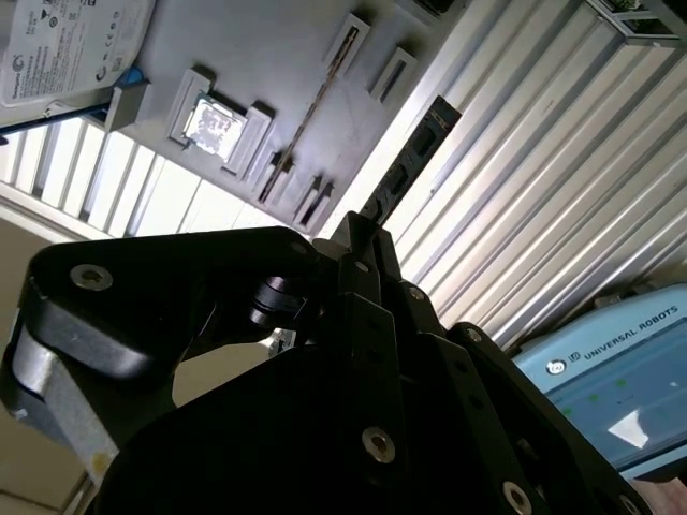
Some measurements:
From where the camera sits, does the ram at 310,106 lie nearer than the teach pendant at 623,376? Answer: Yes.
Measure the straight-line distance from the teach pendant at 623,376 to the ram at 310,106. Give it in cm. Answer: 35.3 cm.
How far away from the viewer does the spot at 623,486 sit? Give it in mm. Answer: 80 mm.
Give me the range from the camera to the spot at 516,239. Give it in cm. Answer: 35.4 cm.
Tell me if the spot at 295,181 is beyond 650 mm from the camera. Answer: No.
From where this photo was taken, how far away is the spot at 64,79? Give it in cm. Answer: 22.7 cm.
